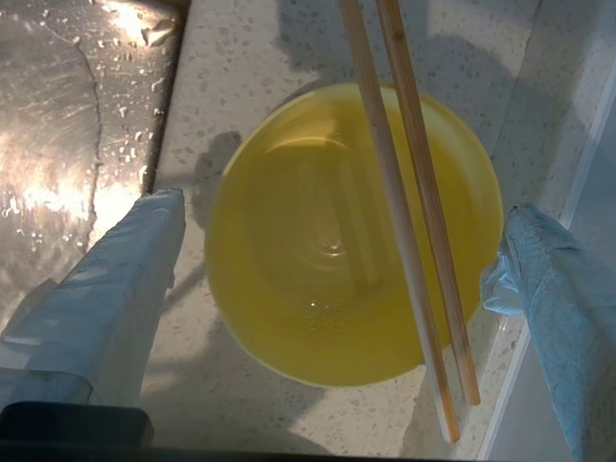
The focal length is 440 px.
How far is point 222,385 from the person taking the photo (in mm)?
230

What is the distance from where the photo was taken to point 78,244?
0.39 metres

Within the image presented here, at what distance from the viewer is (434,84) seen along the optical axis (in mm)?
224

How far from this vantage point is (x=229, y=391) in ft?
0.76

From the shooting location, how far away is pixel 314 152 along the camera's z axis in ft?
0.68
